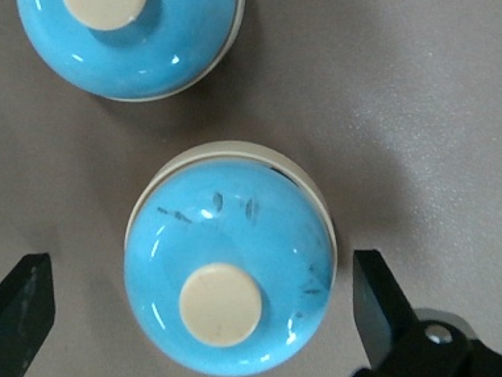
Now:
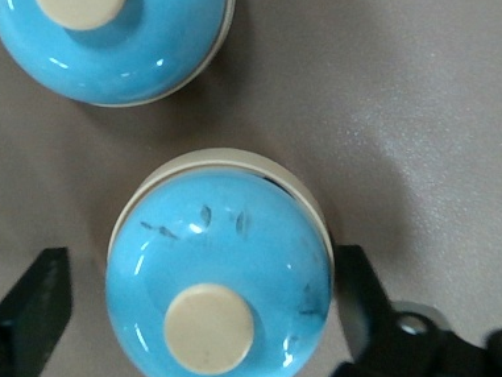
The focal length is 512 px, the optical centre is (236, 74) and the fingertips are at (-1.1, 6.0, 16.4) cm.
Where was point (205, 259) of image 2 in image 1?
[216, 242]
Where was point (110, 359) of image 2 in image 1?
[122, 340]
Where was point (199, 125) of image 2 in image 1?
[209, 118]
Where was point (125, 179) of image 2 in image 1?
[141, 169]
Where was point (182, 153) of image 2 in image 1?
[195, 145]
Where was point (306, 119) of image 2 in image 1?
[310, 113]
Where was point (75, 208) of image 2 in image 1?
[94, 196]
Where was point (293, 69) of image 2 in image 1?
[298, 66]
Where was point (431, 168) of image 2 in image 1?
[428, 160]
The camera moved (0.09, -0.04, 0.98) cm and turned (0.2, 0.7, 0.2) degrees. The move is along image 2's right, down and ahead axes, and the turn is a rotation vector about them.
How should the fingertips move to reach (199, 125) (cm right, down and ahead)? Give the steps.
In image 1: (209, 118)
Lens distortion: small
With the camera's turn undone = (209, 118) rotated by (-0.2, -0.7, -0.2) degrees = (203, 120)
Shift in y = 120 − 125 = -5 px, too small to triangulate
Depth by eye ≈ 14.9 cm
Right of the camera = (x − centre x) × depth ÷ focal length = (199 − 236) × 14.9 ÷ 512 = -1.1 cm
Down from the camera = (y − centre y) × depth ÷ focal length = (125 − 74) × 14.9 ÷ 512 = 1.5 cm
From the fingertips = (right, down, depth) − fingertips = (-1.1, 1.5, 14.9) − (-1.1, 6.0, 16.4) = (0.0, -4.5, -1.5) cm
Between the fingers? no
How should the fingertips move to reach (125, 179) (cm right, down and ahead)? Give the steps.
In image 1: (141, 169)
Lens distortion: small
With the camera's turn undone = (141, 169) rotated by (-0.2, -0.7, -0.2) degrees = (135, 171)
Shift in x = 135 − 125 = 10 px
Pixels from centre = 135 − 236 = -101 px
Depth = (focal length × move right − pixels from centre × move ahead) ÷ shift = (512 × 0.09 − (-101) × 0.98) ÷ 10 = (46.08 − (-98.98)) ÷ 10 = 145.06 ÷ 10 = 14.5 cm
Right of the camera = (x − centre x) × depth ÷ focal length = (125 − 236) × 14.5 ÷ 512 = -3.1 cm
Down from the camera = (y − centre y) × depth ÷ focal length = (179 − 74) × 14.5 ÷ 512 = 3.0 cm
From the fingertips = (right, down, depth) − fingertips = (-3.1, 3.0, 14.5) − (-1.1, 6.0, 16.4) = (-2.0, -3.0, -1.9) cm
Between the fingers? no
